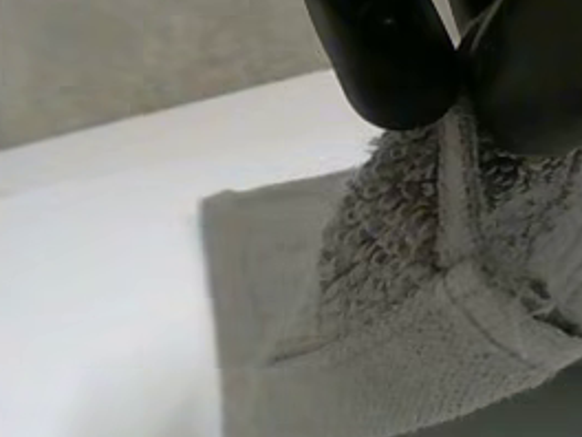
In terms of distance to the camera, between point (27, 418) and point (3, 171) the larger belongs to point (3, 171).
The image puts point (243, 120) at a depth of 26.0 inches.
The distance between the camera and point (175, 303) comes out to 16.2 inches.
The distance between the camera and point (219, 118) comes out to 26.5 inches.
The distance between the lens and point (89, 232) is 20.5 inches.
Looking through the camera, point (73, 56) is about 28.1 inches away.
The straight-line distance between point (175, 303) and point (27, 418) is 3.4 inches.
